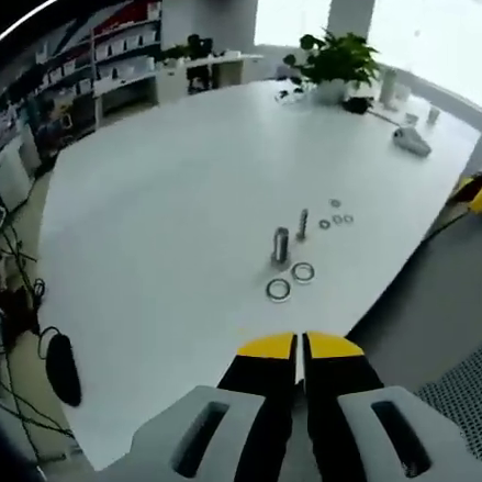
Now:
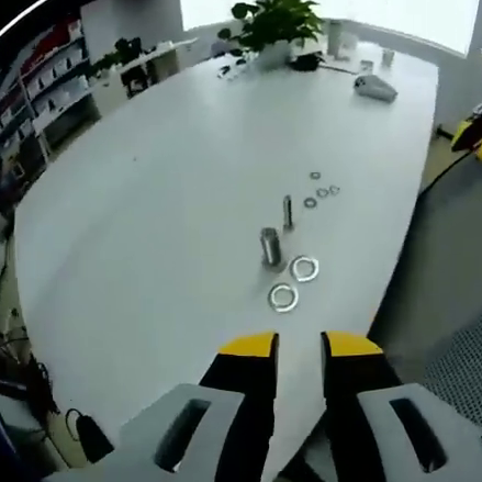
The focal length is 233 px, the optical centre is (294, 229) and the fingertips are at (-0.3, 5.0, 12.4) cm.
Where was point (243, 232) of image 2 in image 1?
[259, 231]
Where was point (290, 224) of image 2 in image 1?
[302, 235]
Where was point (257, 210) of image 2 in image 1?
[278, 217]
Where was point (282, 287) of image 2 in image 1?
[280, 282]
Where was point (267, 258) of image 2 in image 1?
[275, 255]
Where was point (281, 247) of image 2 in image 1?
[289, 250]
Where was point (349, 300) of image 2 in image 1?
[335, 308]
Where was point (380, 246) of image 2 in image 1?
[374, 272]
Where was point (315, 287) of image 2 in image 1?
[309, 289]
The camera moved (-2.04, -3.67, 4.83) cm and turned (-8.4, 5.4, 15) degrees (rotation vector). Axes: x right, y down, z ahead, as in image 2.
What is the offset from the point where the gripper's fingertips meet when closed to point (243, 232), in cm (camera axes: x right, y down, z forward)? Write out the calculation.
Same point in image 1: (259, 231)
Lens distortion: small
With the camera's turn undone = (259, 231) rotated by (8.4, -5.4, -15) degrees = (233, 209)
Disparity in y = 209 - 232 = -23 px
Pixels from centre = 209 - 229 = -20 px
Depth = (focal length · move down - pixels from centre · move ahead) / disparity = (233 · (-3.67) - (-20) · 4.83) / (-23) = (-855.11 - (-96.6)) / (-23) = -758.51 / (-23) = 33.0 cm
Right of the camera ≈ -7.4 cm
Down from the camera ≈ 0.4 cm
Offset = (right, down, depth) - fingertips = (-7.4, 0.4, 33.0) - (-0.3, 5.0, 12.4) = (-7.1, -4.6, 20.6) cm
Is that point where the fingertips would close? no
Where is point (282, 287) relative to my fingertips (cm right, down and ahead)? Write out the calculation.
Same point in image 1: (280, 282)
Lens distortion: small
With the camera's turn undone = (280, 282) rotated by (8.4, -5.4, -15) degrees = (268, 252)
Disparity in y = 252 - 287 = -35 px
Pixels from centre = 252 - 229 = 23 px
Depth = (focal length · move down - pixels from centre · move ahead) / disparity = (233 · (-3.67) - 23 · 4.83) / (-35) = (-855.11 - 111.09) / (-35) = -966.2 / (-35) = 27.6 cm
Right of the camera ≈ -1.5 cm
Down from the camera ≈ 7.0 cm
Offset = (right, down, depth) - fingertips = (-1.5, 7.0, 27.6) - (-0.3, 5.0, 12.4) = (-1.2, 2.0, 15.2) cm
Is that point where the fingertips would close? no
